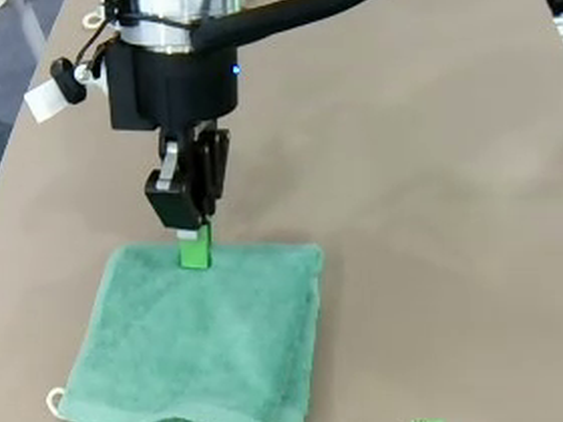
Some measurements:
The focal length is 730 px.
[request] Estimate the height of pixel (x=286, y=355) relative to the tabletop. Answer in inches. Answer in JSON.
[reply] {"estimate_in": 0.8}
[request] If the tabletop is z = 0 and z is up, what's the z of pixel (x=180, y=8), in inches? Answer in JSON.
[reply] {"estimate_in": 8.6}
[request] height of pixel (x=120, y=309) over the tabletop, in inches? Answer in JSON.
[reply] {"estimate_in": 0.6}
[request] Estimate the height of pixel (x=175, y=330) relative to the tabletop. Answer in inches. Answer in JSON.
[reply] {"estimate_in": 0.6}
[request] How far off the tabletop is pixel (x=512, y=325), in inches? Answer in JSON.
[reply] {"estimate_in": 0.0}
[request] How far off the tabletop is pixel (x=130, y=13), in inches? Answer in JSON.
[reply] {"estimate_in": 8.5}
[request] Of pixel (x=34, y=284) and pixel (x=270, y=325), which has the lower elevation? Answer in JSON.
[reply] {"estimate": "pixel (x=34, y=284)"}
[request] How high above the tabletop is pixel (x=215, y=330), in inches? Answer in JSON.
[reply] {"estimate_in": 0.7}
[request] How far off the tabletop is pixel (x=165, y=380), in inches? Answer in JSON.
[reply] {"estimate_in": 0.7}
